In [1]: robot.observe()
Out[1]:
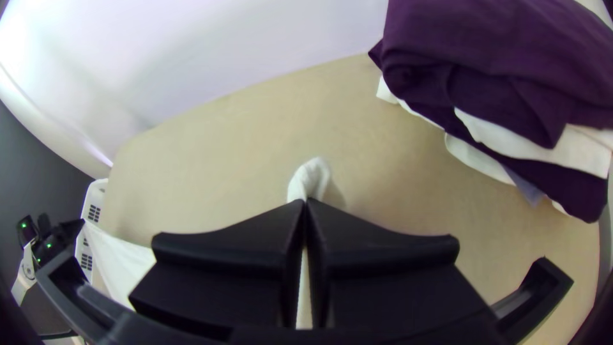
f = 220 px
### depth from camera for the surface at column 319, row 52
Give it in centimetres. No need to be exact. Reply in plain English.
44 centimetres or so.

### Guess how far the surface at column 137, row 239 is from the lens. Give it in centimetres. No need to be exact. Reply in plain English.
Around 34 centimetres.

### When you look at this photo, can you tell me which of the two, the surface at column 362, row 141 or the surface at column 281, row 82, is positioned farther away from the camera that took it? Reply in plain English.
That would be the surface at column 281, row 82.

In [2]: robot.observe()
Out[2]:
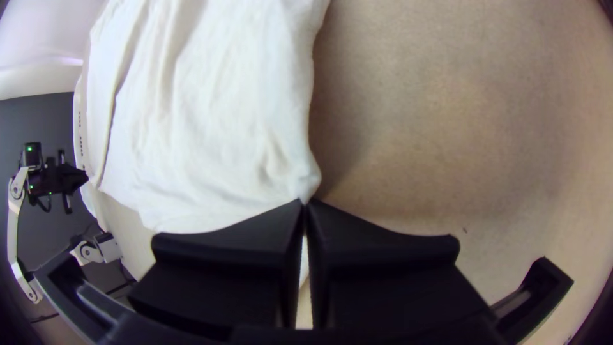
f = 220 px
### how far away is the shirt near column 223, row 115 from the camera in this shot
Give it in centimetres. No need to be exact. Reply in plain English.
Estimated at 13 centimetres.

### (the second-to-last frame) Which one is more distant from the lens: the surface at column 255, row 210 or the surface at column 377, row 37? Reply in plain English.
The surface at column 377, row 37 lies farther out.

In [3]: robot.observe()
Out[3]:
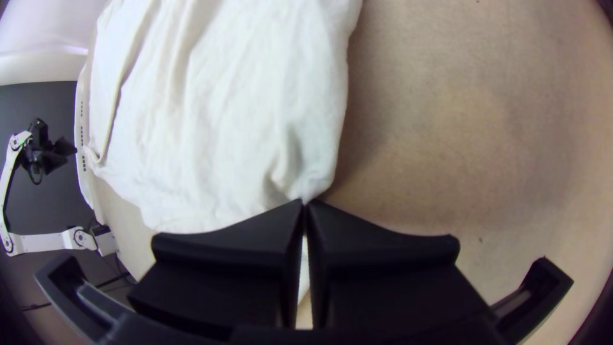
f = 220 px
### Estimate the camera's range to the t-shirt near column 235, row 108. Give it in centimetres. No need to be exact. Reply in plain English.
I'd estimate 13 centimetres.

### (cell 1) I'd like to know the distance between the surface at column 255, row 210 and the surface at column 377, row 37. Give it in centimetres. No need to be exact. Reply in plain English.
Estimated: 40 centimetres.

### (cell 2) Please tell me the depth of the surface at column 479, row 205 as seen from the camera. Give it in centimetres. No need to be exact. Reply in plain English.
The depth is 8 centimetres.

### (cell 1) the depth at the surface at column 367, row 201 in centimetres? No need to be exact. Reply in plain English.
Roughly 23 centimetres.

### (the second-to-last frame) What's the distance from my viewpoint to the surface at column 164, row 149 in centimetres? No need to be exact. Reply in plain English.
16 centimetres, roughly.

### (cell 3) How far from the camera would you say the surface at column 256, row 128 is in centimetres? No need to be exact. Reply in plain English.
The surface at column 256, row 128 sits about 12 centimetres away.

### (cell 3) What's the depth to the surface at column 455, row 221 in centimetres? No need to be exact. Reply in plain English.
Depth: 8 centimetres.

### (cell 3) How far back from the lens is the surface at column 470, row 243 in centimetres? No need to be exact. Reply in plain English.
Roughly 8 centimetres.

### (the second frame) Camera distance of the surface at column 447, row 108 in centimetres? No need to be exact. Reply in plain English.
8 centimetres, roughly.

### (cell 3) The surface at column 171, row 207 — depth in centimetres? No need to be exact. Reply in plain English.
Maybe 17 centimetres.

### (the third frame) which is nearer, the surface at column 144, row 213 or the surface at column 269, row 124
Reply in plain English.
The nearer one is the surface at column 269, row 124.

